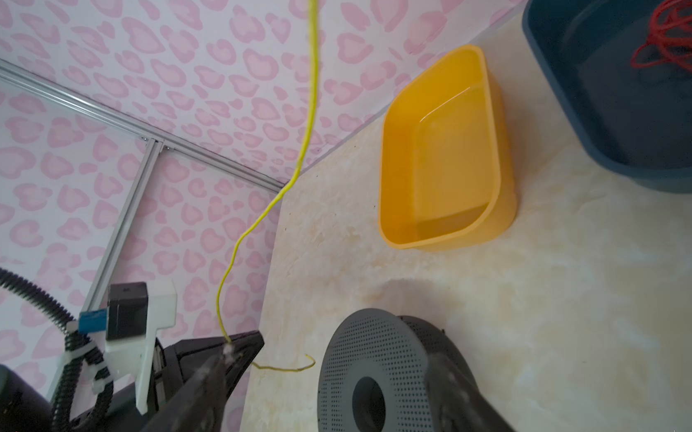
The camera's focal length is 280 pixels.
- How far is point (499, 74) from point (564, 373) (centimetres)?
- ~33.4 centimetres
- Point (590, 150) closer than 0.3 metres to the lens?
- Yes
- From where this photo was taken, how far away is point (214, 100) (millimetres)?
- ~644 millimetres
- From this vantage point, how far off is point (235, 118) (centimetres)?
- ~69.2 centimetres
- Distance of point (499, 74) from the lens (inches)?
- ~15.4 inches
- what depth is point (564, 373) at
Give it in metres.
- ~0.254 metres
